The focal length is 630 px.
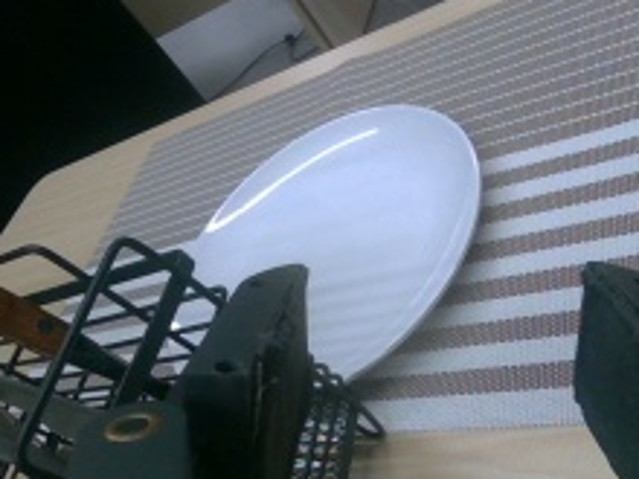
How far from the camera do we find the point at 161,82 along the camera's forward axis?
1.595m

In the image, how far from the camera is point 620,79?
12.23 inches

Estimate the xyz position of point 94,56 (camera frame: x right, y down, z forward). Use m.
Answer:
(-0.512, -0.420, 1.530)

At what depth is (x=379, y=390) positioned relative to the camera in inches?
11.05

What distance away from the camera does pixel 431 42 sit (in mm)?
444

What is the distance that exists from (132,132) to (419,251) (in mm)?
1441

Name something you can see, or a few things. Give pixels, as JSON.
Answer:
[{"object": "wire basket", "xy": [132, 352]}]

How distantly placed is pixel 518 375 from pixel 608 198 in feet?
0.302

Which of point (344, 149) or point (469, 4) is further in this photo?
point (469, 4)

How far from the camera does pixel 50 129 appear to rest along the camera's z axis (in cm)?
157.7

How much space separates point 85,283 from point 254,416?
0.159 metres

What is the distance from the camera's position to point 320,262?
354 millimetres

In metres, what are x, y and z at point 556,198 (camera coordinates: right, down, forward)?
(0.112, -0.019, 0.288)

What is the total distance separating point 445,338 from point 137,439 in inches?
8.77

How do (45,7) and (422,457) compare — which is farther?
(45,7)

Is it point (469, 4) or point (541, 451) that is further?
point (469, 4)

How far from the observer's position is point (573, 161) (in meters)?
0.296

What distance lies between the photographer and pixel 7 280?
0.628m
